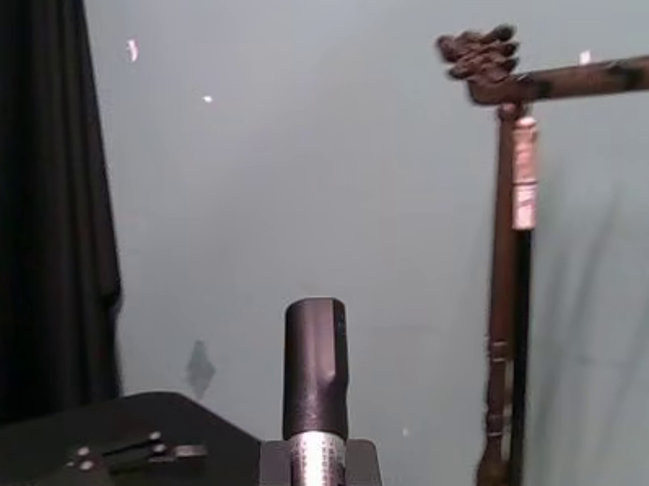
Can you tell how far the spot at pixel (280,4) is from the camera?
Depth: 62.1 centimeters.
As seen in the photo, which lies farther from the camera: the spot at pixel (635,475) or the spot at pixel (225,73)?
The spot at pixel (225,73) sits farther back.
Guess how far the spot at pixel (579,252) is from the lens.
Its depth is about 42.6 centimeters.
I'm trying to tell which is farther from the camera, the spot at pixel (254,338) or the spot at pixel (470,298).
Farther: the spot at pixel (254,338)
